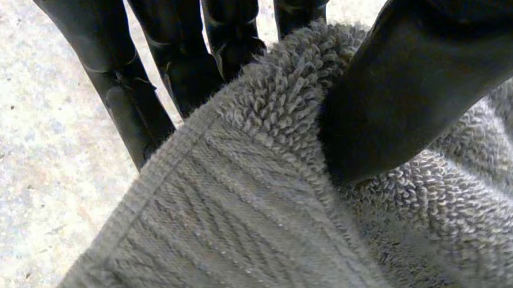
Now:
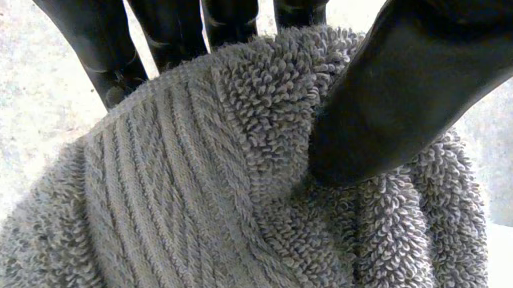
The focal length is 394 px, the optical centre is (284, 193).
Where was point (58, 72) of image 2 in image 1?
out of view
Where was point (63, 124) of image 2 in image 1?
out of view
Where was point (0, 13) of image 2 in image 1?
out of view
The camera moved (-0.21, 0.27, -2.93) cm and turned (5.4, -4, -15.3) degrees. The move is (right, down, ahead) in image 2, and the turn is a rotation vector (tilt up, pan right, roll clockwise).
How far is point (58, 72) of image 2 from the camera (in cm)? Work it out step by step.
In image 1: out of view, so can't triangulate
Depth ≈ 56.1 cm
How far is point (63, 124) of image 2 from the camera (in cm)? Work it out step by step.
In image 1: out of view, so can't triangulate
Depth ≈ 57.0 cm
